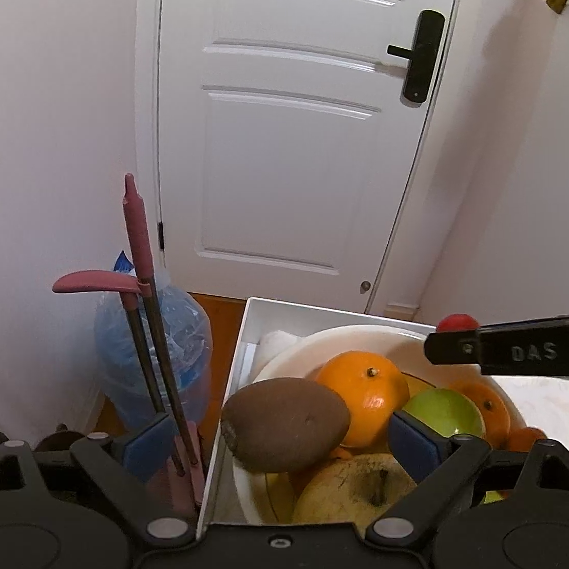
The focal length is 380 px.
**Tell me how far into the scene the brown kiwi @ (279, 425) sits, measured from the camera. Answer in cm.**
The z-distance from the camera to the brown kiwi @ (279, 425) is 17 cm.

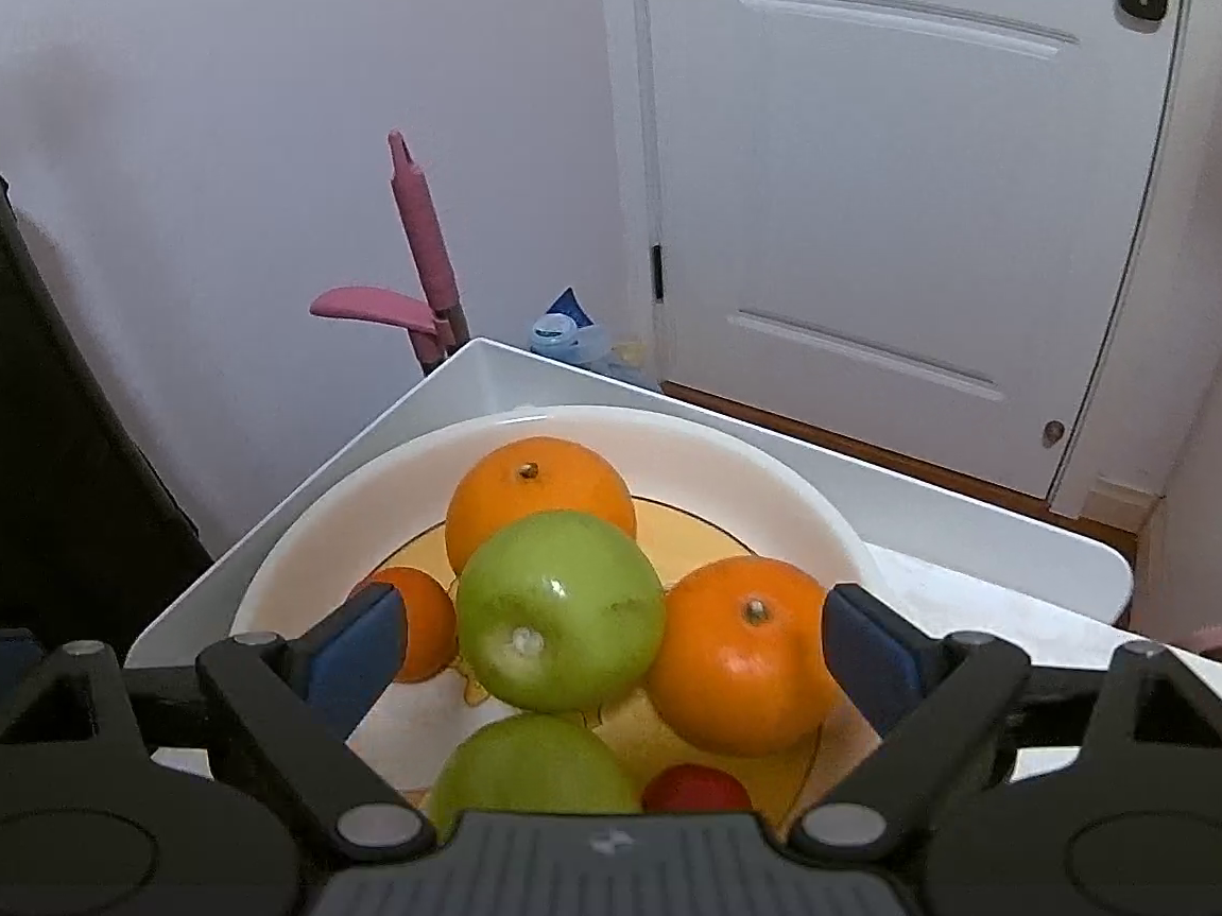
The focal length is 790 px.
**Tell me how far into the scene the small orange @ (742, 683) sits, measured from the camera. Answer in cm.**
The z-distance from the camera to the small orange @ (742, 683) is 20 cm.

